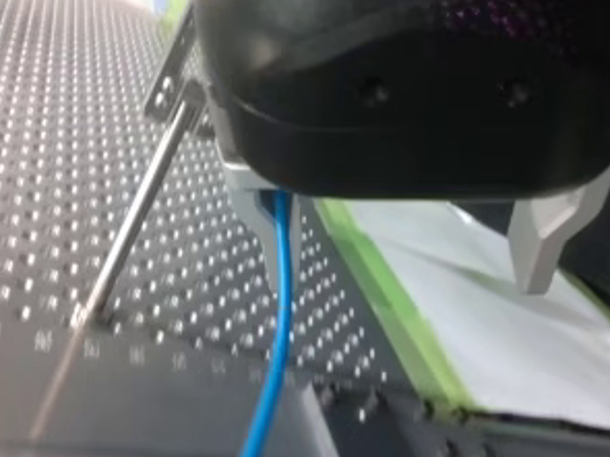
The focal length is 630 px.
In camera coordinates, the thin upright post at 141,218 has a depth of 28.6 centimeters.
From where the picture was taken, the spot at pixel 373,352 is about 39.5 centimeters away.
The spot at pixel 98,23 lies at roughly 70.2 centimeters from the camera.
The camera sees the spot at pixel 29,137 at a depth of 42.1 centimeters.
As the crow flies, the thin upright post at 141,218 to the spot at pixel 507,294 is 46.0 centimeters.
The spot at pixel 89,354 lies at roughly 28.2 centimeters from the camera.
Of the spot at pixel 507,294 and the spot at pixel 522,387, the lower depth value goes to the spot at pixel 522,387.
